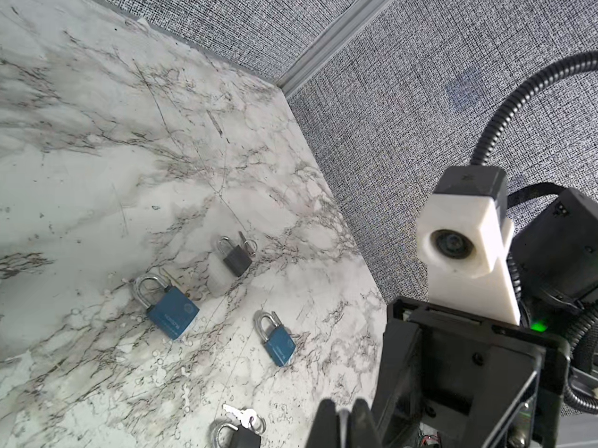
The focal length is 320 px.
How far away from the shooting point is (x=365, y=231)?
785 millimetres

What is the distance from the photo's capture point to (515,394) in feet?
0.41

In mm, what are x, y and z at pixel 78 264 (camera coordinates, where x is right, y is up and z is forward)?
(-182, -33, 292)

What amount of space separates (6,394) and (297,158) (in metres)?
0.56

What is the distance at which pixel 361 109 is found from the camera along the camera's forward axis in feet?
2.50

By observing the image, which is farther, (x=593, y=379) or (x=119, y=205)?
(x=119, y=205)

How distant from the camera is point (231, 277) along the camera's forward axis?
1.334ft

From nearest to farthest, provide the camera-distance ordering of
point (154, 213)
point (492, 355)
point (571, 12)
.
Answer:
1. point (492, 355)
2. point (154, 213)
3. point (571, 12)

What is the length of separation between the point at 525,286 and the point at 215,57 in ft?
2.04

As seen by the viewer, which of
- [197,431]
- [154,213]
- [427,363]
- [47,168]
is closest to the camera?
[427,363]

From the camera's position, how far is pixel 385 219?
753 mm

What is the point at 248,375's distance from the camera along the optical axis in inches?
14.11

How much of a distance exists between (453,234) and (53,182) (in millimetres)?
335

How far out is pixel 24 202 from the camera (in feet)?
0.95

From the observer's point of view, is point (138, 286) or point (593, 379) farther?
point (138, 286)

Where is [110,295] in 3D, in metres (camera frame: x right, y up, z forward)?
(-0.160, -0.060, 0.298)

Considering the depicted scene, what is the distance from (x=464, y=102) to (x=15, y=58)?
0.69 m

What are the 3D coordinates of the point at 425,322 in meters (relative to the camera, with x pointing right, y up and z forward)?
(0.075, -0.054, 0.175)

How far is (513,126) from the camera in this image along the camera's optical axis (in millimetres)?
598

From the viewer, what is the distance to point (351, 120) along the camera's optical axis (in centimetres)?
77.8

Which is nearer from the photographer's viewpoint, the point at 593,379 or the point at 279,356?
the point at 593,379

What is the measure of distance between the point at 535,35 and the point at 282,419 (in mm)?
758

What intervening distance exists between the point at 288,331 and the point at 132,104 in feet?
1.08
